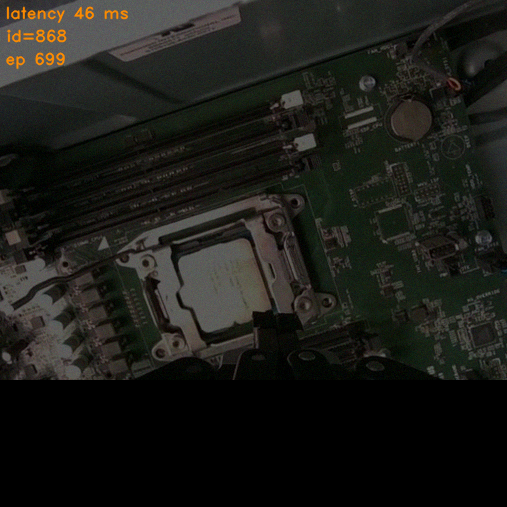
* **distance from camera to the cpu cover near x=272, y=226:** 8 inches
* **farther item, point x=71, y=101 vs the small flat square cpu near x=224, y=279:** The small flat square cpu near x=224, y=279
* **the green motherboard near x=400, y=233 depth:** 8 inches
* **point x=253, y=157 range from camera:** 8 inches
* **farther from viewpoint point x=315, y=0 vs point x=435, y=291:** Point x=435, y=291
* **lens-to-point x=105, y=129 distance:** 8 inches
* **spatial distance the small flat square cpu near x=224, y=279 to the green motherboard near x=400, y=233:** 4 inches
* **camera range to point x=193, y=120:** 8 inches
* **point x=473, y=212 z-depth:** 8 inches
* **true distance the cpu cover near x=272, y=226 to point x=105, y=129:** 4 inches
